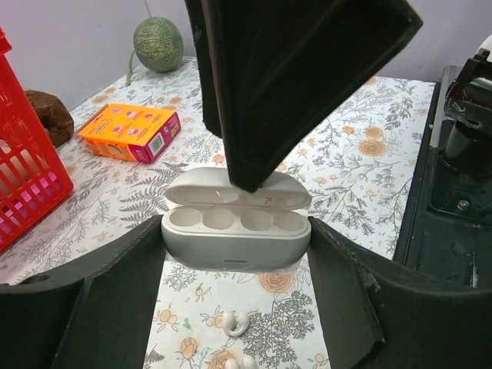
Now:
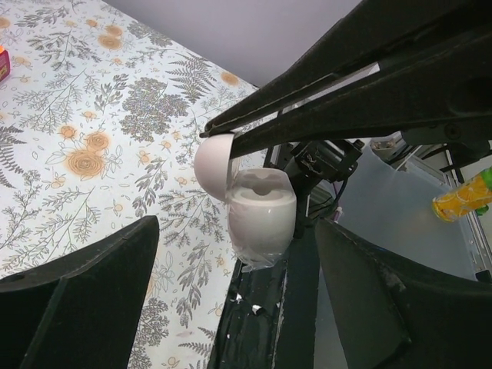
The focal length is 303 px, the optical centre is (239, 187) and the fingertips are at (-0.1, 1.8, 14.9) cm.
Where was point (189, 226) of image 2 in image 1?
[331, 221]
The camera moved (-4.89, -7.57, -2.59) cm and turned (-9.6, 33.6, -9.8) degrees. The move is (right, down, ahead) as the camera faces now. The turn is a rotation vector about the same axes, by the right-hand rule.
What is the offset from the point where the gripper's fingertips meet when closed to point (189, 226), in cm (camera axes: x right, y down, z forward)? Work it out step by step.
Match in image 1: (331, 221)
Lens distortion: small
With the camera's turn undone = (331, 221) rotated by (9.6, -33.6, 9.8) degrees = (146, 168)
Disparity in y = 168 - 226 = -58 px
Pixels from centre = 168 - 187 = -19 px
Depth = (focal length * move down - pixels from centre * move ahead) / disparity = (303 * (-7.57) - (-19) * (-2.59)) / (-58) = (-2293.71 - 49.21) / (-58) = -2342.92 / (-58) = 40.4 cm
Right of the camera = (x - centre x) * depth / focal length = (189 - 239) * 40.4 / 303 = -6.7 cm
Down from the camera = (y - centre y) * depth / focal length = (226 - 187) * 40.4 / 303 = 5.2 cm
From the fingertips = (right, down, depth) - fingertips = (-6.7, 5.2, 40.4) - (-0.1, 1.8, 14.9) = (-6.6, 3.4, 25.5) cm
Between the fingers? no
